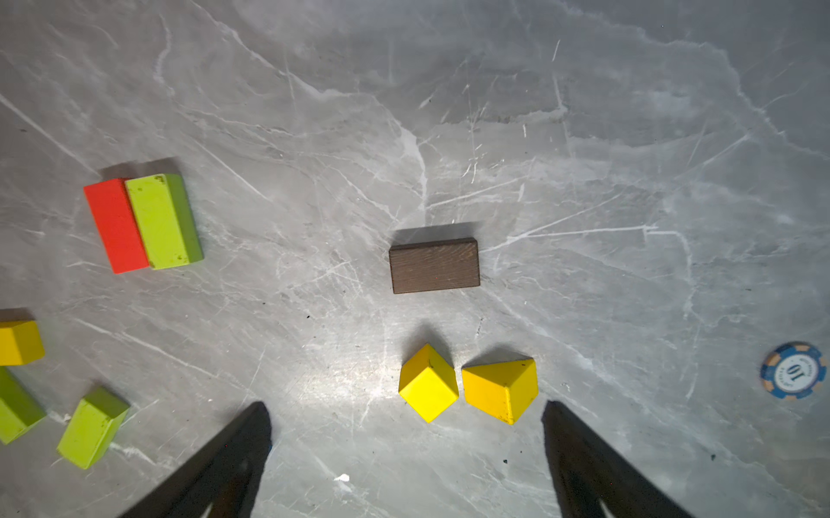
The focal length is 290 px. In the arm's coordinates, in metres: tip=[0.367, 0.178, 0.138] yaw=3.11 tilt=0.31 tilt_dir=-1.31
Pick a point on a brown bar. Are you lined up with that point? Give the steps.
Brown bar: pixel (439, 265)
Going straight down, the gripper lands at: (418, 292)
Offset right in the image ~ 0.014 m
Offset up in the image ~ 0.023 m
Image right, in the arm's axes = (cos(yaw), sin(yaw)) = (cos(3.11), sin(3.11)) = (-1.000, 0.032)
Image up, in the arm's axes = (-sin(yaw), cos(yaw)) = (-0.032, -1.000)
Move = offset right * image right + offset up * image up = 0.014 * (-1.000, 0.032) + 0.023 * (-0.032, -1.000) = (-0.015, -0.023) m
Goal = tip + move = (0.367, 0.178) + (-0.015, -0.023) = (0.352, 0.155) m
Distance to move = sqrt((-0.015)**2 + (-0.023)**2) = 0.027 m
Lined up (within 0.02 m)? 0.027 >= 0.02, so no
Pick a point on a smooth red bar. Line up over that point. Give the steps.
Smooth red bar: pixel (108, 198)
Going straight down, the gripper lands at: (418, 292)
Offset right in the image ~ -0.215 m
Offset up in the image ~ 0.065 m
Image right, in the arm's axes = (cos(yaw), sin(yaw)) = (cos(3.11), sin(3.11)) = (-1.000, 0.032)
Image up, in the arm's axes = (-sin(yaw), cos(yaw)) = (-0.032, -1.000)
Move = offset right * image right + offset up * image up = -0.215 * (-1.000, 0.032) + 0.065 * (-0.032, -1.000) = (0.213, -0.072) m
Goal = tip + move = (0.367, 0.178) + (0.213, -0.072) = (0.580, 0.106) m
Distance to move = sqrt(0.213**2 + (-0.072)**2) = 0.225 m
Lined up before the move (within 0.02 m)? 0.225 >= 0.02, so no
